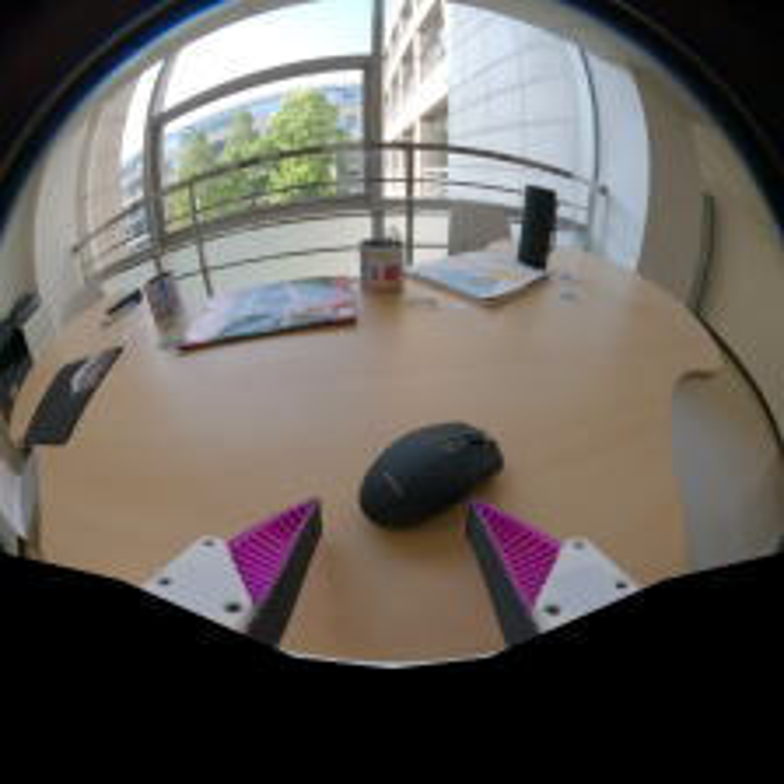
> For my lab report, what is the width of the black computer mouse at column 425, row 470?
Looks like 0.052 m.
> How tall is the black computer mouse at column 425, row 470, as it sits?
It's 0.038 m tall.
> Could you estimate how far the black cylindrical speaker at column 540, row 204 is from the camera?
Approximately 0.551 m.
